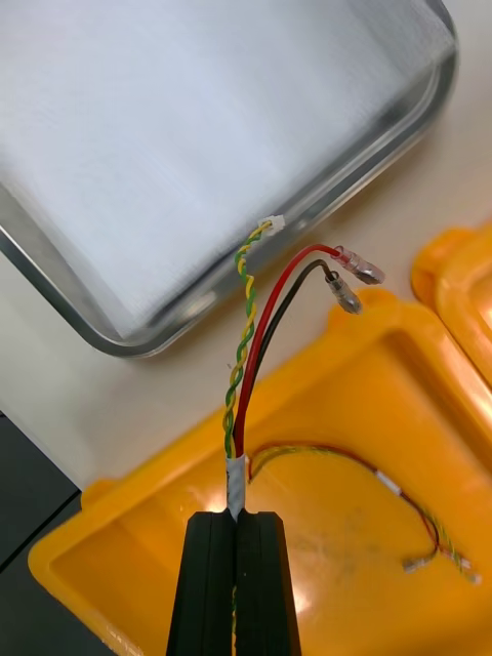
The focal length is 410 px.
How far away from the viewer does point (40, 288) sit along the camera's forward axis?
0.812 ft

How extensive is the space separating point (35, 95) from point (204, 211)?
0.123 meters

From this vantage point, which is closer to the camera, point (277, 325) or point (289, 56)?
point (289, 56)

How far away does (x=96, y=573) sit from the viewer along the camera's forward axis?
11.52 inches

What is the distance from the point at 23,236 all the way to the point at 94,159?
6.5 centimetres

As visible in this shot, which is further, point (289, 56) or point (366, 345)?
point (289, 56)

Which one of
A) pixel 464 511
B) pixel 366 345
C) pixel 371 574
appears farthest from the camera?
pixel 371 574

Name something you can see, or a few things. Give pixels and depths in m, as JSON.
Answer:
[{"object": "orange bin", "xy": [338, 410], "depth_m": 0.280}, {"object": "metal tray", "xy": [154, 330], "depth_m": 0.249}]

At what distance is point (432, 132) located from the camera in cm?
22.7

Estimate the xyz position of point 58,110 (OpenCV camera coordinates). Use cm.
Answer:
(-10.8, -13.1, 24.2)

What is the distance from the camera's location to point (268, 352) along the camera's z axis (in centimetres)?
27.8

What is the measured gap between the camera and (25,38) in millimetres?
233

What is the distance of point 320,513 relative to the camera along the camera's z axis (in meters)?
0.307

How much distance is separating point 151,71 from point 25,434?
0.909 ft

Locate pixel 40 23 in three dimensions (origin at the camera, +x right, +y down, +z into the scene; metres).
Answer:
(-0.113, -0.175, 0.229)

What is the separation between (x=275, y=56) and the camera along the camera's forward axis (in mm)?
221

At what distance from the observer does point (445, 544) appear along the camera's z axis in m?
0.302

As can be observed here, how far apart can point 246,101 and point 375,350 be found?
0.171 m
